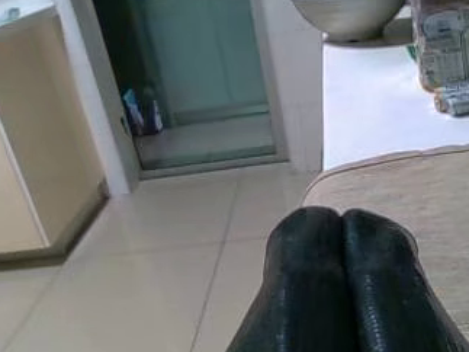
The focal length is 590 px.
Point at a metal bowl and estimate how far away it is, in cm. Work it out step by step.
Position in the image: (359, 15)
Endpoints: (299, 10), (398, 10)
Size in pixels = 398 − 299 = 99 px
Physical size ≈ 12.1 cm
Depth = focal length × physical size ÷ size in pixels = 590 × 12.1 ÷ 99 = 72.1 cm
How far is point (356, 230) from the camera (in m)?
0.091
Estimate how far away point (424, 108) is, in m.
0.483
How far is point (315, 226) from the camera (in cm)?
9.2
